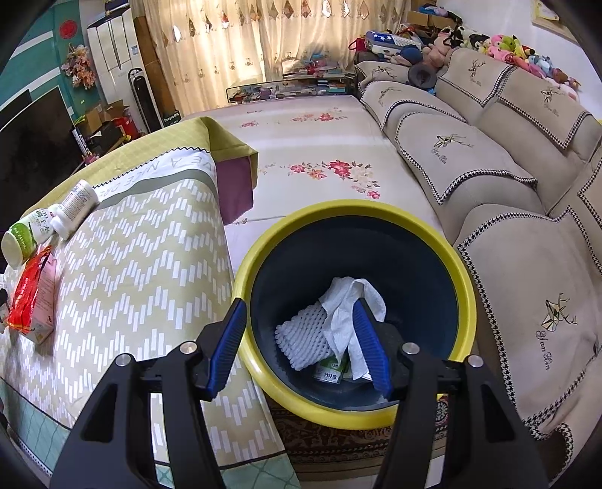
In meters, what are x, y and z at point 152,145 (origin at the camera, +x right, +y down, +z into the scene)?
(-0.234, -0.162, 0.291)

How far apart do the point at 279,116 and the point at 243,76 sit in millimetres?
1172

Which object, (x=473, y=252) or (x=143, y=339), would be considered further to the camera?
(x=473, y=252)

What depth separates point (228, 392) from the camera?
0.136 meters

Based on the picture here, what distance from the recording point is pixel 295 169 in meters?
1.132

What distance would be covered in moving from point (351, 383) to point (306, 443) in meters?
0.499

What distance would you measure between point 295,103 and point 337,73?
2.164ft

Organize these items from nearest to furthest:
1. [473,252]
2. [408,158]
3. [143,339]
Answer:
[143,339], [473,252], [408,158]

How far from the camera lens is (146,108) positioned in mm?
1665

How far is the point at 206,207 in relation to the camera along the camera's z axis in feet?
0.784

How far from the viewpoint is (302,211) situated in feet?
0.846

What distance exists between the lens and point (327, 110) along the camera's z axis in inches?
65.08

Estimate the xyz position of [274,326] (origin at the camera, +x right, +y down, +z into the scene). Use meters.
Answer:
(-0.031, 0.099, 0.274)

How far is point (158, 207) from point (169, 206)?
0.017m

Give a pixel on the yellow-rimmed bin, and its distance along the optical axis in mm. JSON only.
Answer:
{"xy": [466, 301], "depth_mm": 177}

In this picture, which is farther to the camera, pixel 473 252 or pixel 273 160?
pixel 273 160

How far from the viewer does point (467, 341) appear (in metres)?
0.153

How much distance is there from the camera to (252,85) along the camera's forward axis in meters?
2.033
